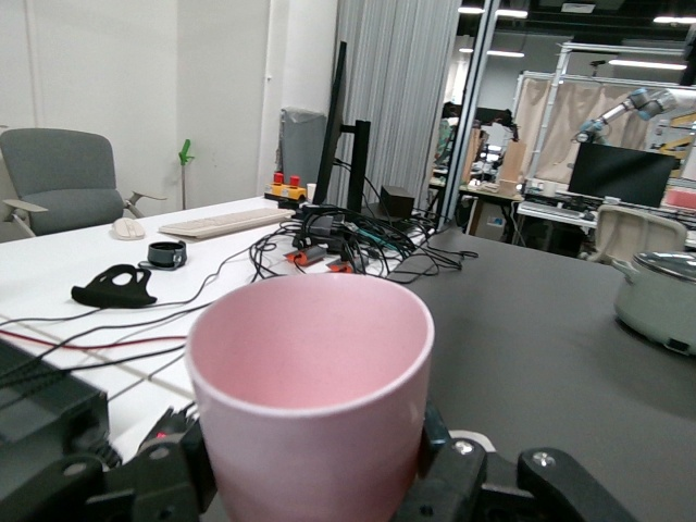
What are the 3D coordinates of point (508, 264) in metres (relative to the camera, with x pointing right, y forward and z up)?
(0.440, 1.180, 0.002)

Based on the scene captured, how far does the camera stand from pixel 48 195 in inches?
68.04

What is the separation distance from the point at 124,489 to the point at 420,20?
9.025ft

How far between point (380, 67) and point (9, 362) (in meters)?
2.553

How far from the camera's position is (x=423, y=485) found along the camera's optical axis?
0.296ft

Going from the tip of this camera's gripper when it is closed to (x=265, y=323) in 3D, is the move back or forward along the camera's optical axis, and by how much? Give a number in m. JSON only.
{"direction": "back", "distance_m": 0.025}

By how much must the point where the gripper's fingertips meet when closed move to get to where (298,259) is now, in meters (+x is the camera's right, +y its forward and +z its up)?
(-0.109, 0.785, 0.076)

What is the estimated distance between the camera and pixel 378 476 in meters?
0.100

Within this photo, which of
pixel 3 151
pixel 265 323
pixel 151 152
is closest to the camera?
pixel 265 323

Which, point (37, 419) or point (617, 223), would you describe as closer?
point (37, 419)

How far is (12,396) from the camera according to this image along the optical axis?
35.6 cm

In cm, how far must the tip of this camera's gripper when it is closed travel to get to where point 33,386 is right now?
34.7

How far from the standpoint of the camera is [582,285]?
109.0 centimetres

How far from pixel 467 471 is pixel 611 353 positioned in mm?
753

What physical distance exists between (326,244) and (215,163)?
1748 millimetres

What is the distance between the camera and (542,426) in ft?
1.653

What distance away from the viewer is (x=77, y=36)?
74.84 inches

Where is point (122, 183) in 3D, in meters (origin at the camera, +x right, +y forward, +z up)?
(-1.239, 2.264, 0.446)

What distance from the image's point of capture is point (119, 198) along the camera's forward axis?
1.988 metres

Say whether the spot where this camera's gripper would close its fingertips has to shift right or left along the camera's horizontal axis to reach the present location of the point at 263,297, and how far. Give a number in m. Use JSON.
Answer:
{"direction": "left", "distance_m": 0.018}

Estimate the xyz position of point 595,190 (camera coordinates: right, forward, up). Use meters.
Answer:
(1.561, 2.676, 0.479)

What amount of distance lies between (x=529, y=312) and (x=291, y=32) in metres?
2.007

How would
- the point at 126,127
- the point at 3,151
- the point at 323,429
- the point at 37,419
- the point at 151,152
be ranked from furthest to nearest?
the point at 151,152 > the point at 126,127 > the point at 3,151 > the point at 37,419 > the point at 323,429

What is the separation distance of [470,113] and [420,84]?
1.260 m

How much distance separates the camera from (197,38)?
235.9cm

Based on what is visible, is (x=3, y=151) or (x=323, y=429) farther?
(x=3, y=151)
